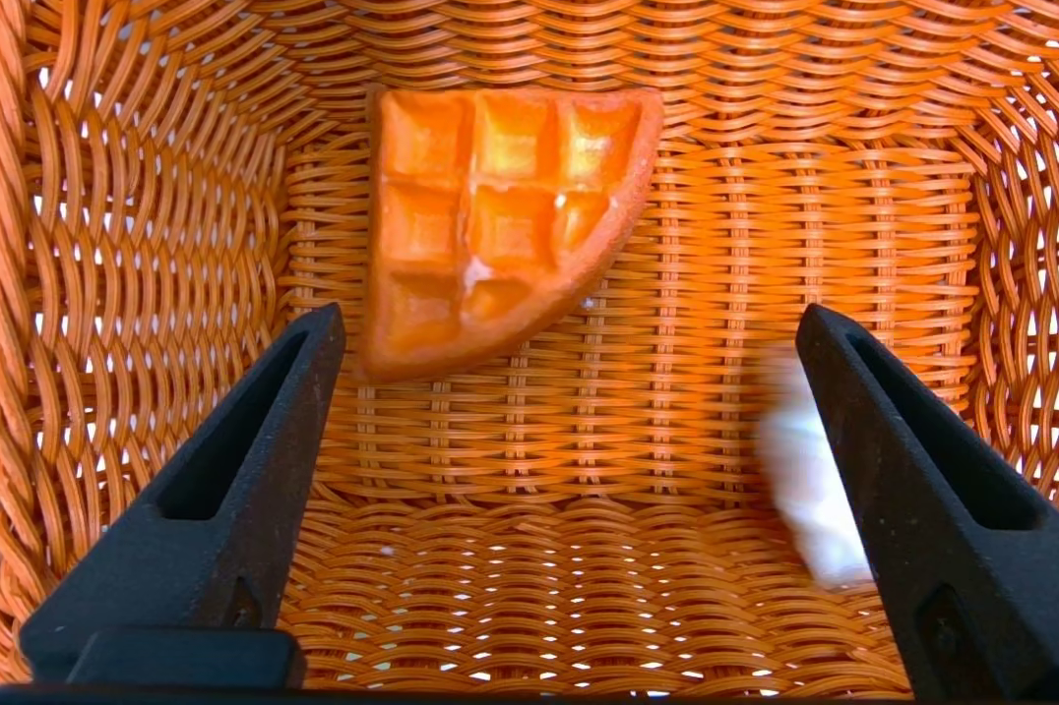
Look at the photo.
[request] How much jaw opening does the orange-brown waffle wedge at [493, 222] require? Give it in inches. Digits only.
[reply] 2.7
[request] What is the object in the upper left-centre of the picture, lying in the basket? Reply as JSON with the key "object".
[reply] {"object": "waffle wedge"}
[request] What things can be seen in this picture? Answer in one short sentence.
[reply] A waffle wedge and a blurry white object are in an orange-brown wicker basket, with two black gripper fingers in view.
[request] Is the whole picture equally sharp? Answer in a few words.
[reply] No, the white object is blurred.
